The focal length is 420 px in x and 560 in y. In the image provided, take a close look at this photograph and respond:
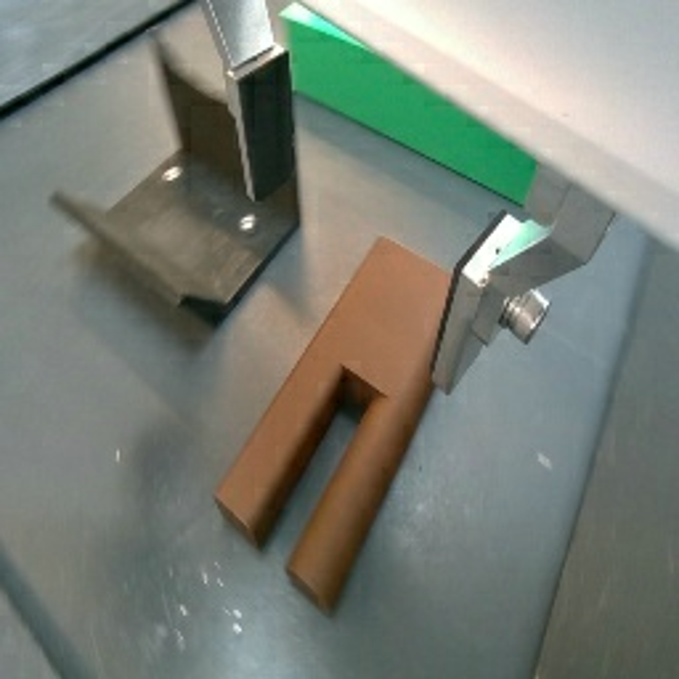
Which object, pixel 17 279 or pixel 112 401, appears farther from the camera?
pixel 17 279

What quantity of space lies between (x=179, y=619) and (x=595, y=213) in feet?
0.625

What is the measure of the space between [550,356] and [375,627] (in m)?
0.153

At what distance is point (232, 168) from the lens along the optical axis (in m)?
0.302

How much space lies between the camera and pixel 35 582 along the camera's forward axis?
18.8cm

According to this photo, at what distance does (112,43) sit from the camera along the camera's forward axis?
16.66 inches

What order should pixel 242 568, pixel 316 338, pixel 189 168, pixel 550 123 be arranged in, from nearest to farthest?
pixel 550 123 → pixel 242 568 → pixel 316 338 → pixel 189 168

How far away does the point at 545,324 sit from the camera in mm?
251

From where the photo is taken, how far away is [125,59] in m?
0.418

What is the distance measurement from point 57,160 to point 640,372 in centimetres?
42.7

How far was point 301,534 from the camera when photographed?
7.71 inches

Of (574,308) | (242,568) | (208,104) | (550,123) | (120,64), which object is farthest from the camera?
(120,64)

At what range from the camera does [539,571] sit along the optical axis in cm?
18.6

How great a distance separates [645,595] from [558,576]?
3.7 cm

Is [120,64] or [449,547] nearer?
[449,547]

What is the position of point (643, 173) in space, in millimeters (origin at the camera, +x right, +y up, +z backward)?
(46, 18, -60)

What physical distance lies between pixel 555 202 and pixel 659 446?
0.149 m

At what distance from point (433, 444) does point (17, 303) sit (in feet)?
0.883

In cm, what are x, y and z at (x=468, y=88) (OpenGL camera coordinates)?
(2.5, 3.4, -7.4)

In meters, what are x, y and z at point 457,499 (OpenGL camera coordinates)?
(0.062, -0.059, -0.203)

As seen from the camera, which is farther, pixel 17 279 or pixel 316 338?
pixel 17 279

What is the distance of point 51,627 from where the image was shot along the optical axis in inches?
7.04

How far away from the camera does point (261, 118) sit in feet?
0.473
